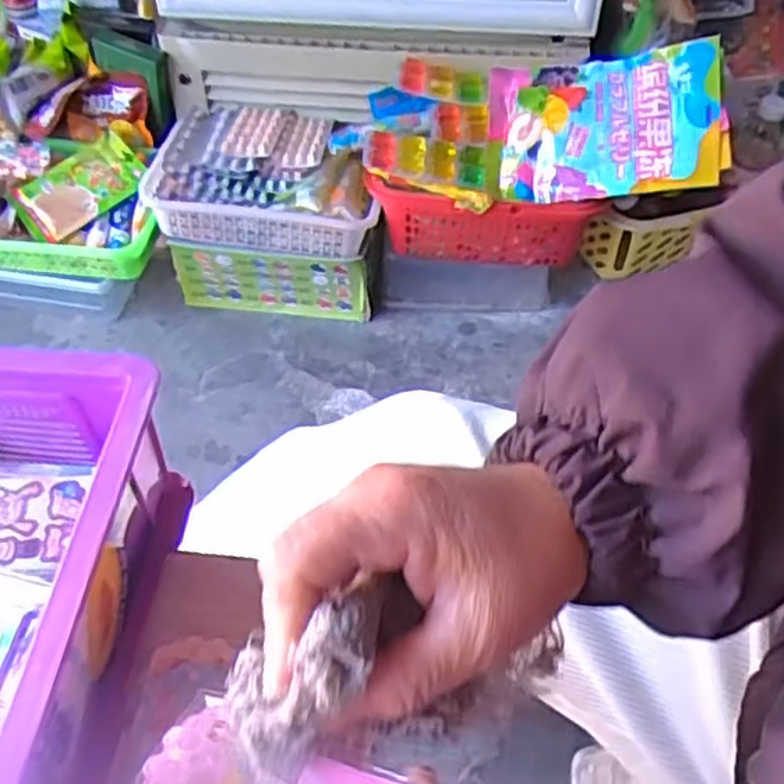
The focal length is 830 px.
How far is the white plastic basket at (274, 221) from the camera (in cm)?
100.9
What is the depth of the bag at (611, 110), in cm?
89.2
